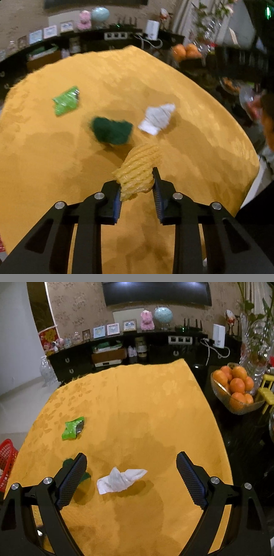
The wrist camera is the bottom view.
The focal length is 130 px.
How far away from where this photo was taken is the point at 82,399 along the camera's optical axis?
39.9cm

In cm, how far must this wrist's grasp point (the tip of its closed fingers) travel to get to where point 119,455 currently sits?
12.6

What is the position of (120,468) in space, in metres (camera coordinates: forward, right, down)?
(0.227, -0.030, 0.091)

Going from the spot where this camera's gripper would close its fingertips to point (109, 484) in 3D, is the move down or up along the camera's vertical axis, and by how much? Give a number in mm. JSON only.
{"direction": "down", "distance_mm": 71}

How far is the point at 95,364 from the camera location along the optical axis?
49.57 inches

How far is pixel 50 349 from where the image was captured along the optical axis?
1367 millimetres

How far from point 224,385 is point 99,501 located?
38.4 centimetres

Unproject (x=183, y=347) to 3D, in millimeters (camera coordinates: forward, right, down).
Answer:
(1022, 434, -660)

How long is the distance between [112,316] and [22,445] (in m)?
1.588

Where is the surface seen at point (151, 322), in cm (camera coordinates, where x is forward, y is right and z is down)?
(94.7, 14.0, -88.9)

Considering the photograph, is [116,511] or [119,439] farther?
[119,439]

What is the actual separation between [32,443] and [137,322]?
52.93 inches

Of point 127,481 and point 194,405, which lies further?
point 194,405

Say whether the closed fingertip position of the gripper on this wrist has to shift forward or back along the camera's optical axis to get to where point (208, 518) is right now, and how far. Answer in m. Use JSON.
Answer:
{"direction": "back", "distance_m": 0.088}

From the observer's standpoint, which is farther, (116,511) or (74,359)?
(74,359)

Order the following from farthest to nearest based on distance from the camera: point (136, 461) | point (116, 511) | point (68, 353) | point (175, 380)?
1. point (68, 353)
2. point (175, 380)
3. point (136, 461)
4. point (116, 511)

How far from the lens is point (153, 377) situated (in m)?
0.444

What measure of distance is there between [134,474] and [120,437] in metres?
0.104

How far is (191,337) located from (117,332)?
0.690m

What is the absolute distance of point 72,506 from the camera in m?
0.175

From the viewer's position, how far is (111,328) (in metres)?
1.019

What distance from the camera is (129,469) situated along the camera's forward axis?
7.93 inches

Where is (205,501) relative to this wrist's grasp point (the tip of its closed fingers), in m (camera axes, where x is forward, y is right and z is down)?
(-0.072, 0.044, 0.009)

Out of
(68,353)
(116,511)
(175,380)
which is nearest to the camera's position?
(116,511)

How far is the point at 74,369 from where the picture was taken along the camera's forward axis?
1.229m

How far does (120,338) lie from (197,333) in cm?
72.9

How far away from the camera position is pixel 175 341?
1.010m
